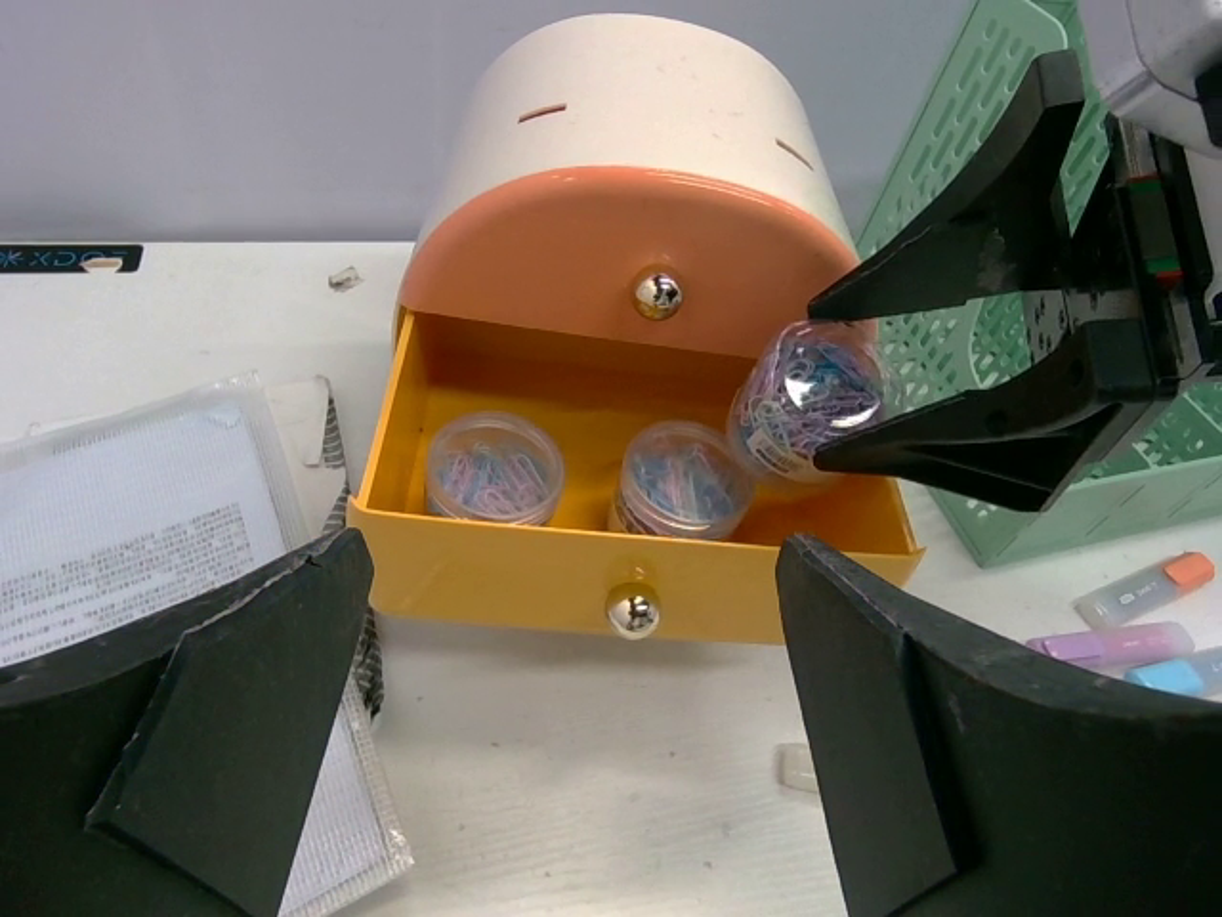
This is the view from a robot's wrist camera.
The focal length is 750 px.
In the depth comparison of the drawer knob @ (x=634, y=612) and the orange-capped highlighter, the closer one is the drawer knob.
The estimated width of the drawer knob @ (x=634, y=612) is 0.020 m.
Checking the small chrome knob @ (x=659, y=297) against the yellow drawer, the farther from the camera turns out to be the yellow drawer.
